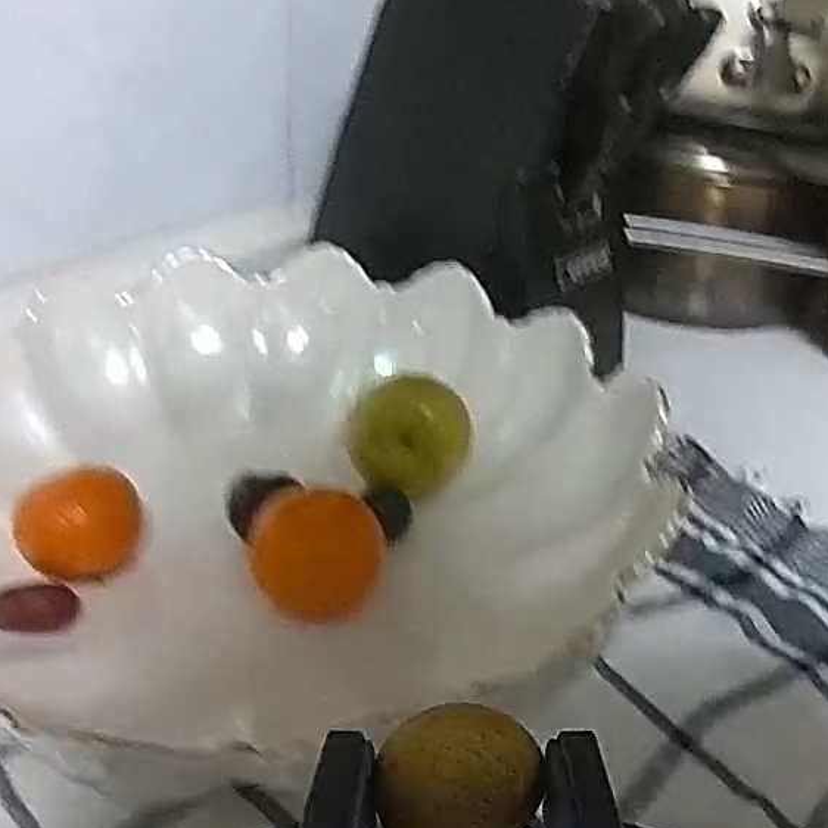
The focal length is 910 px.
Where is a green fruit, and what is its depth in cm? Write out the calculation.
Location: (410, 429)
Edges: (353, 462), (469, 412)
Apparent size = √((469 − 353)² + (462 − 412)²) = 126 px
Real size ≈ 4.8 cm
Depth = focal length × real size / apparent size = 910 × 4.8 / 126 = 34.7 cm
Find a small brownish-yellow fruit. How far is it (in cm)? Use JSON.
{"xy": [457, 787], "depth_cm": 11.3}
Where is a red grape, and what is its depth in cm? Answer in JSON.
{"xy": [30, 610], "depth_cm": 27.7}
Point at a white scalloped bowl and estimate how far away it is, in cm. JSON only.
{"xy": [542, 397], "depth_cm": 35.7}
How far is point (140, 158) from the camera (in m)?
0.409
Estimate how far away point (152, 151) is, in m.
0.411
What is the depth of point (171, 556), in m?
0.323
